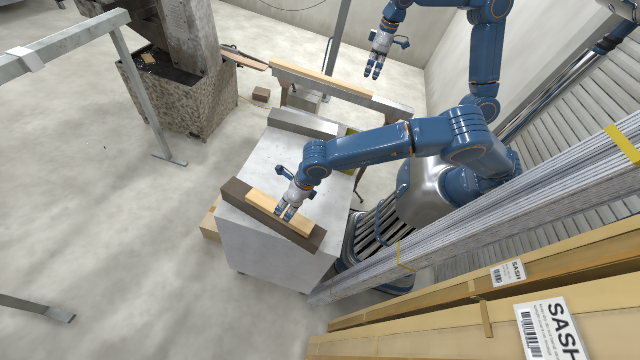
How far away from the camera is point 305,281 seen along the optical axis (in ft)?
3.846

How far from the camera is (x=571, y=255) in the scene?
0.382 m

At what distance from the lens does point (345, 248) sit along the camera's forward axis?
4.946 ft

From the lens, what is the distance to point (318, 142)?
21.14 inches

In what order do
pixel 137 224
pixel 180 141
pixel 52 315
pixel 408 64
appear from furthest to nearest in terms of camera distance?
pixel 408 64
pixel 180 141
pixel 137 224
pixel 52 315

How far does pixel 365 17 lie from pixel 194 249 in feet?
12.480

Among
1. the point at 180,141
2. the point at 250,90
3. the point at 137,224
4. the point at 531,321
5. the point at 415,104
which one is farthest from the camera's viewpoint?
the point at 415,104

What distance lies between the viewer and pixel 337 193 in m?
1.025

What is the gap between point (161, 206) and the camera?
5.284 ft

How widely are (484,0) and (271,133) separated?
3.012 ft

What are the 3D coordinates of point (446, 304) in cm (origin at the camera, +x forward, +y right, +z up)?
(60.0, 32.1, -31.6)

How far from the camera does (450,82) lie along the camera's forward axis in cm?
265.5

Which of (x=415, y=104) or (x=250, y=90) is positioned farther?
(x=415, y=104)

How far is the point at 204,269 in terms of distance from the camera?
143.3 cm

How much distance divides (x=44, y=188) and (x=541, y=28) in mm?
3374

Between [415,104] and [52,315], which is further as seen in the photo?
[415,104]

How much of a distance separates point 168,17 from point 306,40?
8.334 ft

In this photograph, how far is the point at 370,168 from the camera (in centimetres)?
224.6

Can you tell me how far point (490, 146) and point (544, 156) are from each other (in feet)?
3.475

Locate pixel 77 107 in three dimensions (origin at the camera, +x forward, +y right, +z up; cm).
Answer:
(196.4, -201.6, 60.3)

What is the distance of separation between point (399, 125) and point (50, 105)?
2.802m

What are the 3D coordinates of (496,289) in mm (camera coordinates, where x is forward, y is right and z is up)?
(477, 356, -221)

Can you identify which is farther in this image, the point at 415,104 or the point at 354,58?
the point at 354,58
